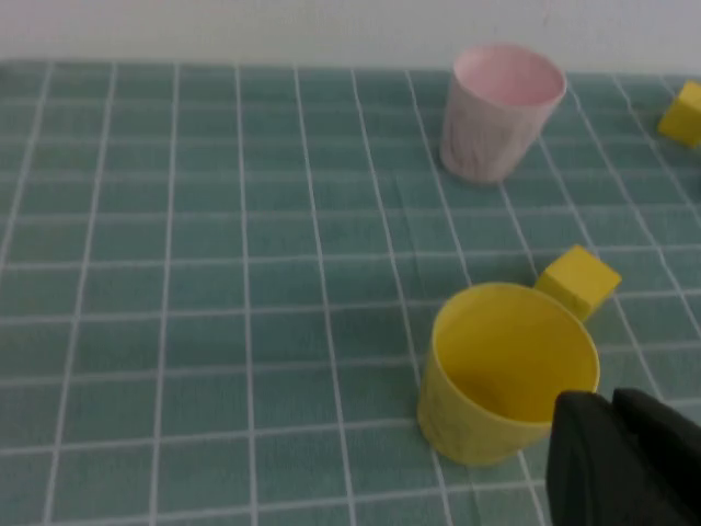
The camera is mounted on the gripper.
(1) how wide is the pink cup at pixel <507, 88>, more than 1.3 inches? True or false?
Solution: True.
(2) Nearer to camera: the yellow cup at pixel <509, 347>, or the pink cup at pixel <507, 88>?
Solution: Should be the yellow cup.
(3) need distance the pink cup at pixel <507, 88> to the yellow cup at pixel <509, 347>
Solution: Straight line: 0.231 metres.
